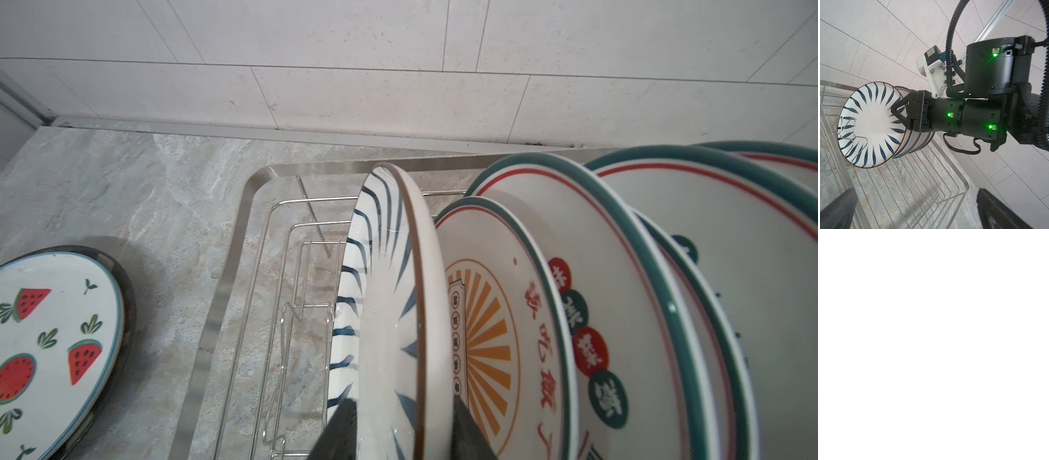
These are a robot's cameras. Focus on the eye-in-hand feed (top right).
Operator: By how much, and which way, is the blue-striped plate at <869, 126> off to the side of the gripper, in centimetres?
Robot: left 11.3 centimetres
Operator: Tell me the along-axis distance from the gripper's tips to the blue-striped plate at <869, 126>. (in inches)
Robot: roughly 8.9 inches
